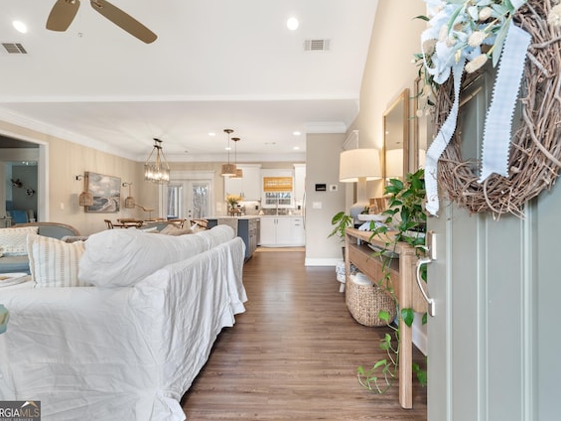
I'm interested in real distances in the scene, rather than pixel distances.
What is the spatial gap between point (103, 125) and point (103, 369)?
5.52 m

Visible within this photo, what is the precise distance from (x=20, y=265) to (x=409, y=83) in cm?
465

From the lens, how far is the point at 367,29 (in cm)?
324

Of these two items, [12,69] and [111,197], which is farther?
[111,197]

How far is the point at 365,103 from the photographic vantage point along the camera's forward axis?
362 centimetres

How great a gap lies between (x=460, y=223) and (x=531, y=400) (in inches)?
16.3

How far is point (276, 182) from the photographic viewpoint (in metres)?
8.31

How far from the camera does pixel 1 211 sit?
6079 mm

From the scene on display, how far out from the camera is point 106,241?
1332 mm

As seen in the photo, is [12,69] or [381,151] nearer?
[381,151]

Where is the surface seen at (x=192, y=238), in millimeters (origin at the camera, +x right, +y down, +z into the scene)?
(-668, 215, 2134)

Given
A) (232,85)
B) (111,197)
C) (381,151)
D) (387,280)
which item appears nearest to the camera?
(387,280)

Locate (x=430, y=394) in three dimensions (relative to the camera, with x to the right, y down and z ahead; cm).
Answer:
(54, 66, 95)

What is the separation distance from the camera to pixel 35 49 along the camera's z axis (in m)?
3.72

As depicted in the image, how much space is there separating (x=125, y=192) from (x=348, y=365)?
25.5ft

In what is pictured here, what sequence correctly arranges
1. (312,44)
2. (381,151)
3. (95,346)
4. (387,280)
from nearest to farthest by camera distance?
(95,346) → (387,280) → (381,151) → (312,44)

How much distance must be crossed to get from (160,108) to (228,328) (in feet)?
12.4

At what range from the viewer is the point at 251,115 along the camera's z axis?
484 centimetres

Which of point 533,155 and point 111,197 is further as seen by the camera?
point 111,197

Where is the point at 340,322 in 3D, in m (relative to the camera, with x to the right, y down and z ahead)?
(0.57, 1.05, 2.56)

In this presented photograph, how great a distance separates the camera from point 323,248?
5.28 metres

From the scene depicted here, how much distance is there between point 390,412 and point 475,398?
3.10 feet

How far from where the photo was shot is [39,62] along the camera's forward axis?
3875 mm
